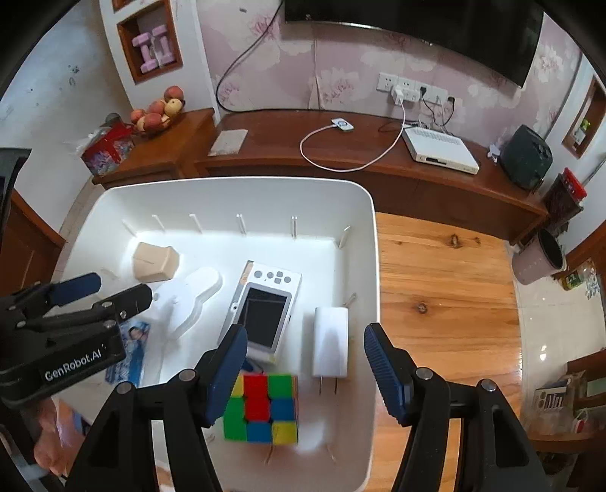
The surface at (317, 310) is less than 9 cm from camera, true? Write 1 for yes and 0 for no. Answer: 0
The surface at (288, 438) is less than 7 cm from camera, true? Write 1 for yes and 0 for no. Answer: 0
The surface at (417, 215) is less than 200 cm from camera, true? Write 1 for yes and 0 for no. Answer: 1
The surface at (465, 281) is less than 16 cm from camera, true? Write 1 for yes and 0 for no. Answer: 0
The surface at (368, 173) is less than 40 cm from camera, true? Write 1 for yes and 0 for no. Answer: 0
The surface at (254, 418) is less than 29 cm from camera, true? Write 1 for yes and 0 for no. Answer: 1
